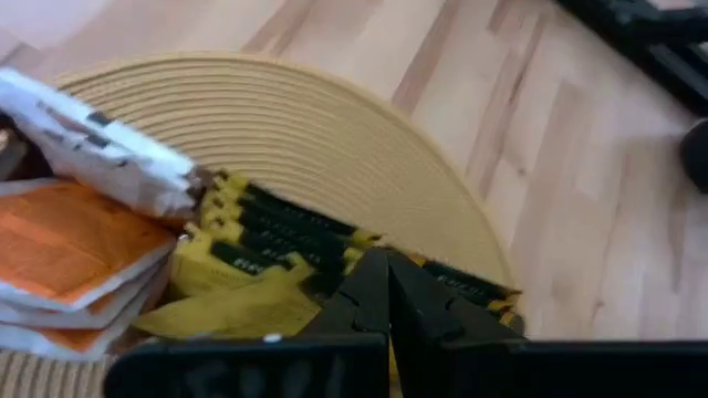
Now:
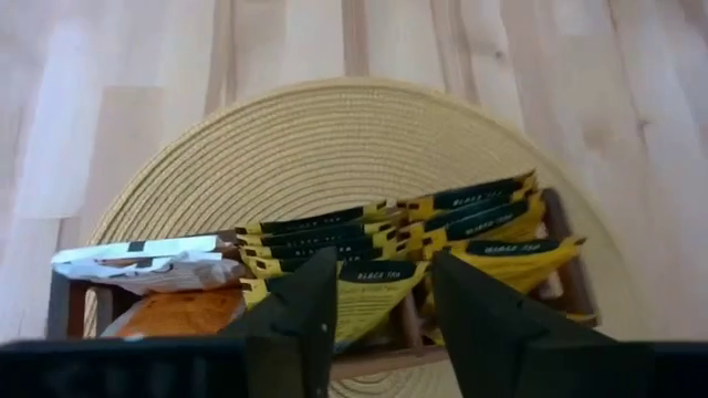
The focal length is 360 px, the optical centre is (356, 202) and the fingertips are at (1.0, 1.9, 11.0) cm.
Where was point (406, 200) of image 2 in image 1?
[397, 248]
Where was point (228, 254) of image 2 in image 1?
[192, 190]
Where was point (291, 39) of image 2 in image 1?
[362, 40]
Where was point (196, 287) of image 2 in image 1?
[125, 203]
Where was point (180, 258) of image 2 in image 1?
[141, 161]
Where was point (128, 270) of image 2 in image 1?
[73, 136]
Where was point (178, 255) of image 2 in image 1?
[140, 157]
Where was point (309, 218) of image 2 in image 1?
[299, 207]
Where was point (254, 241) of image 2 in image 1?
[231, 194]
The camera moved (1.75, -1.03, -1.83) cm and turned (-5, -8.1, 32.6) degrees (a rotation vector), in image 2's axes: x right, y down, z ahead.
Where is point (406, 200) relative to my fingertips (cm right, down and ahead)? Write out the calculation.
Match in image 1: (397, 248)
Lens distortion: small
With the camera's turn undone = (397, 248) rotated by (5, 8.1, -32.6) degrees = (457, 174)
Disparity in x = 457 − 406 = 51 px
Pixels from centre = 457 − 356 = 101 px
Depth = (focal length × move right − pixels from centre × move ahead) ÷ disparity = (360 × 1.75 − 101 × (-1.83)) ÷ 51 = (630 − (-184.83)) ÷ 51 = 814.83 ÷ 51 = 16.0 cm
Right of the camera = (x − centre x) × depth ÷ focal length = (406 − 356) × 16.0 ÷ 360 = 2.2 cm
Down from the camera = (y − centre y) × depth ÷ focal length = (200 − 202) × 16.0 ÷ 360 = -0.1 cm
From the fingertips = (right, down, depth) − fingertips = (2.2, -0.1, 16.0) − (1.0, 1.9, 11.0) = (1.2, -2.0, 5.0) cm
Between the fingers? no
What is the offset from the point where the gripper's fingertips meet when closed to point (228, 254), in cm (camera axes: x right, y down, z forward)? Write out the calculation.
Match in image 1: (192, 190)
Lens distortion: small
With the camera's turn undone = (192, 190) rotated by (5, 8.1, -32.6) degrees = (258, 233)
Disparity in x = 258 − 228 = 30 px
Pixels from centre = 258 − 356 = -98 px
Depth = (focal length × move right − pixels from centre × move ahead) ÷ disparity = (360 × 1.75 − (-98) × (-1.83)) ÷ 30 = (630 − 179.34) ÷ 30 = 450.66 ÷ 30 = 15.0 cm
Right of the camera = (x − centre x) × depth ÷ focal length = (228 − 356) × 15.0 ÷ 360 = -5.3 cm
Down from the camera = (y − centre y) × depth ÷ focal length = (254 − 202) × 15.0 ÷ 360 = 2.2 cm
From the fingertips = (right, down, depth) − fingertips = (-5.3, 2.2, 15.0) − (1.0, 1.9, 11.0) = (-6.3, 0.3, 4.0) cm
Between the fingers? no
